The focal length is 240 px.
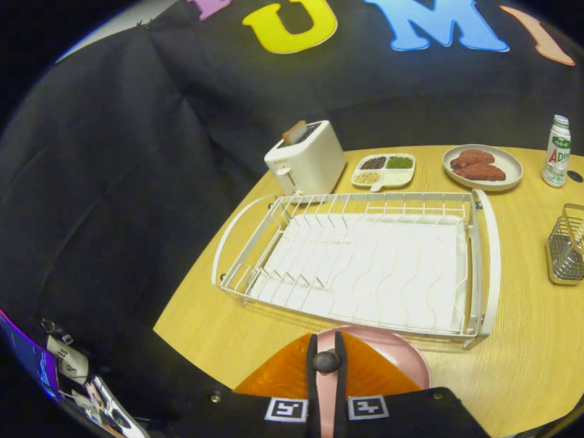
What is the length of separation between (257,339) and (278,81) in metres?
0.798

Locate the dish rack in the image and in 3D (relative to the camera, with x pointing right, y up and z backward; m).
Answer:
(357, 262), at (0.108, -0.082, -0.375)

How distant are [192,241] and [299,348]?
884mm

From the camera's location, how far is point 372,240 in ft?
1.310

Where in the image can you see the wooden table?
(538, 334)

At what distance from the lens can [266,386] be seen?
0.255 ft

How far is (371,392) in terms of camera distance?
67 millimetres

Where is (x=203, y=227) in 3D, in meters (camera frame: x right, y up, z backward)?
(-0.368, -0.034, -0.940)

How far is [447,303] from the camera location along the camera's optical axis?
248mm

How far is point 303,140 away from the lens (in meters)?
0.533

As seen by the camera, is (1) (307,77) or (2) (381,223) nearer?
(2) (381,223)

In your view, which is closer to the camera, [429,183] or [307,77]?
[429,183]

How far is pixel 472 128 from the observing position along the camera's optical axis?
490 mm

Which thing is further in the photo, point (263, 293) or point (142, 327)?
point (142, 327)

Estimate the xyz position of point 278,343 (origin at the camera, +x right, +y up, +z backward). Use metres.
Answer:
(-0.028, -0.218, -0.320)

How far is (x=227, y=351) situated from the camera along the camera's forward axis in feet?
1.126

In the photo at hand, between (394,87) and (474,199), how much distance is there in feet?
1.553

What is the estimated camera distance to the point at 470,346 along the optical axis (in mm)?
177

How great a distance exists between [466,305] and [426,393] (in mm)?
264
